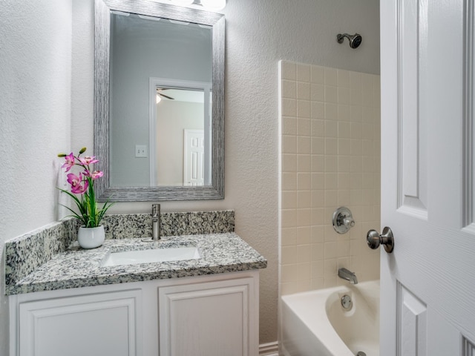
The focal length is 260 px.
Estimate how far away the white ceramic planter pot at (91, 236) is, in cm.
112.6
